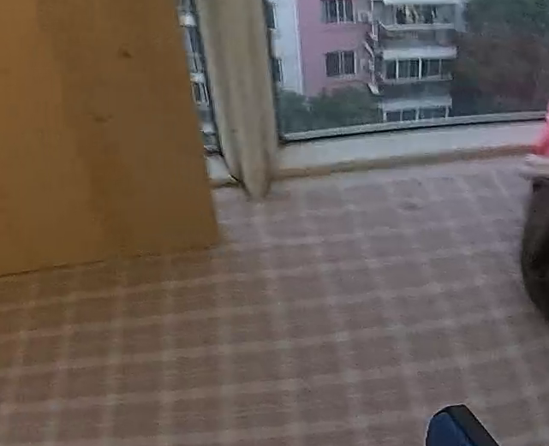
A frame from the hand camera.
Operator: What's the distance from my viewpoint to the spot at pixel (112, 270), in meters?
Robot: 0.505 meters.
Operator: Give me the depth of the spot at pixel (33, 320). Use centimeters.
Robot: 45.8 centimeters.
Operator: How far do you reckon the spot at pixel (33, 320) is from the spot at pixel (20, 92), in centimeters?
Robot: 21.6 centimeters.
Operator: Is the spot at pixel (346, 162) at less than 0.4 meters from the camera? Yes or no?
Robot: No.
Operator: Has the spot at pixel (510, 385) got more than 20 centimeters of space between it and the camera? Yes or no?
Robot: Yes.
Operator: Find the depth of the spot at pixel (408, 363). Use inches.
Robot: 16.0 inches.
